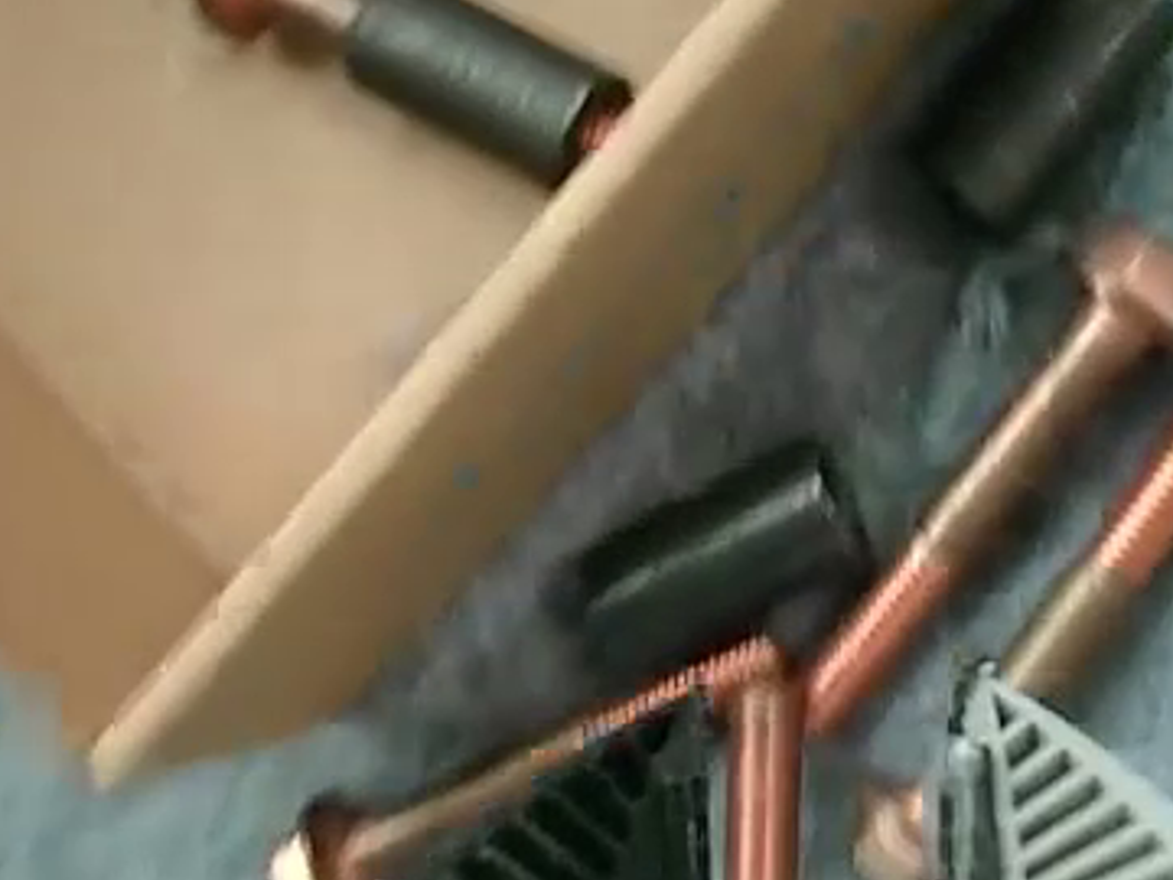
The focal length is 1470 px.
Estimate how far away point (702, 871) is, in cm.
12.3
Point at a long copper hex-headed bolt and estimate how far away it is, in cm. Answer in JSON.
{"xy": [1151, 294], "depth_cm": 17.3}
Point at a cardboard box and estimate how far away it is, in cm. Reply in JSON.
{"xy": [158, 350], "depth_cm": 21.7}
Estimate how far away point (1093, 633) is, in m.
0.181
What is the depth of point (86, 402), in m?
0.220
